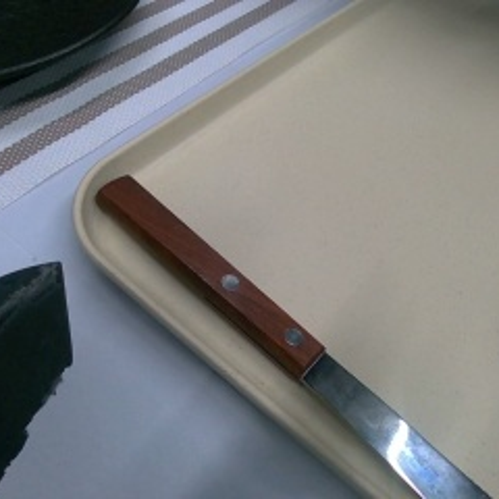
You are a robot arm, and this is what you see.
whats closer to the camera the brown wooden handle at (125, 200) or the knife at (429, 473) The knife
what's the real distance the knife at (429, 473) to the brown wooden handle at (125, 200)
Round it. 13 cm
